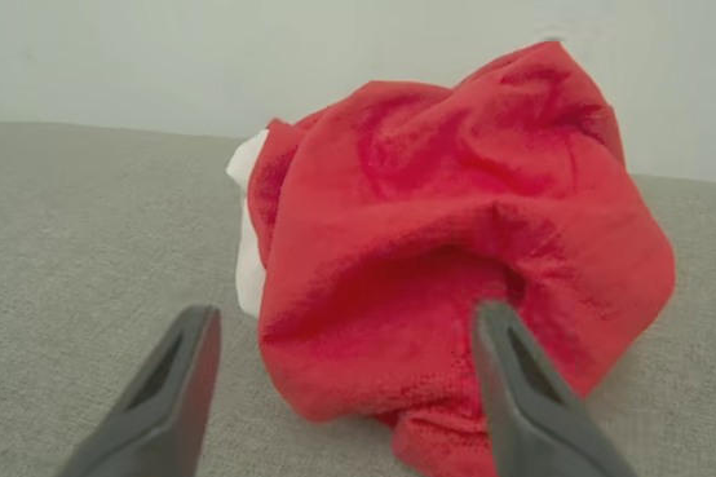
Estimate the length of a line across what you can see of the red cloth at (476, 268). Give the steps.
Physical size ≈ 12.6 cm
Endpoints: (263, 353), (642, 202)
Size in pixels = sqrt((642 - 263)^2 + (353 - 202)^2) = 408 px
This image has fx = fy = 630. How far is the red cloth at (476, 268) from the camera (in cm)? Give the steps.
Distance = focal length * physical size / size in pixels = 630 * 12.6 / 408 = 19.5 cm
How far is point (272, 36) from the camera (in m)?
0.609
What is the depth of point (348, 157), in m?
0.218
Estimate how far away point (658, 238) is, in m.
0.193
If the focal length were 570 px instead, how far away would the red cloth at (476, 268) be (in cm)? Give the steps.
Distance = focal length * physical size / size in pixels = 570 * 12.6 / 408 = 17.6 cm
